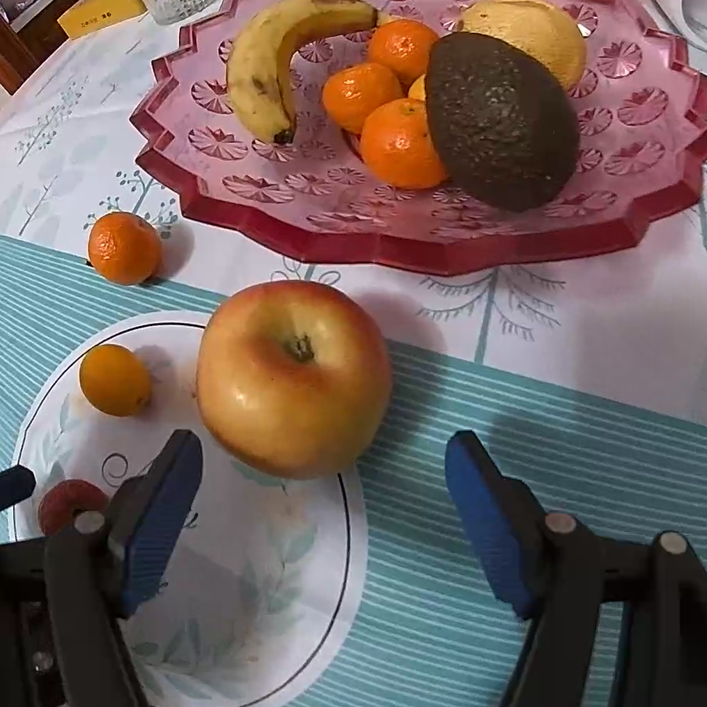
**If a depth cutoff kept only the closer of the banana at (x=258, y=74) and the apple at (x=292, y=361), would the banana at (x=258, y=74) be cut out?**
yes

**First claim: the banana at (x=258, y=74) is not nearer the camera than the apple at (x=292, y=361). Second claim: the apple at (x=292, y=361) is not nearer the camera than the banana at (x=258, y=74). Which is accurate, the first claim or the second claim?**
the first claim

